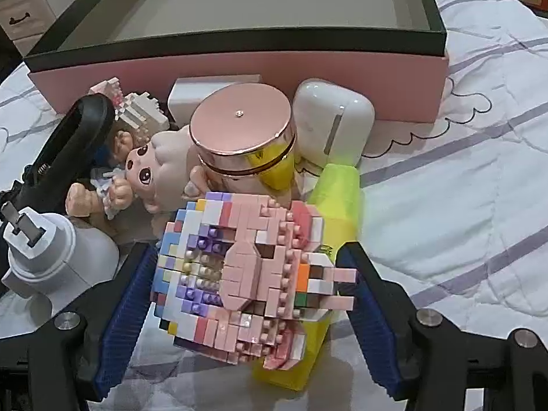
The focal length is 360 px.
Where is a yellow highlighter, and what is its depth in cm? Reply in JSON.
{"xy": [337, 192], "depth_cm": 15.8}
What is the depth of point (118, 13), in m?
0.328
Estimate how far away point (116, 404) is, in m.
0.127
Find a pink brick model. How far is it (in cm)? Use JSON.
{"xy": [243, 269], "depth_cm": 9.5}
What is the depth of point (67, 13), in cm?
26.4
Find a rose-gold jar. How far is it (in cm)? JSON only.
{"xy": [243, 130], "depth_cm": 14.7}
